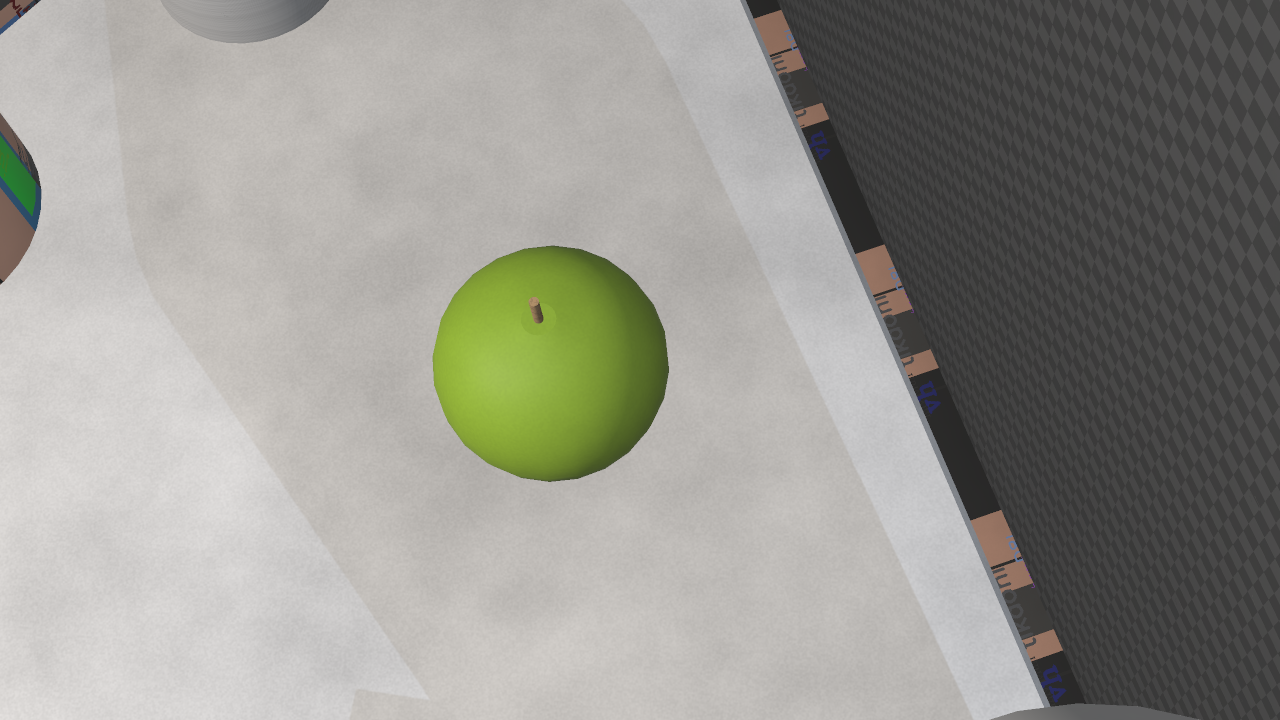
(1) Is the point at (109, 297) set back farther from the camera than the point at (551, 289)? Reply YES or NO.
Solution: YES
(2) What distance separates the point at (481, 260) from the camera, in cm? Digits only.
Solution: 52.9
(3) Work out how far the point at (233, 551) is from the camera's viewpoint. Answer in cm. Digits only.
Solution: 50.0
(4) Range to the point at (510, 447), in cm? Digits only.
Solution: 46.4
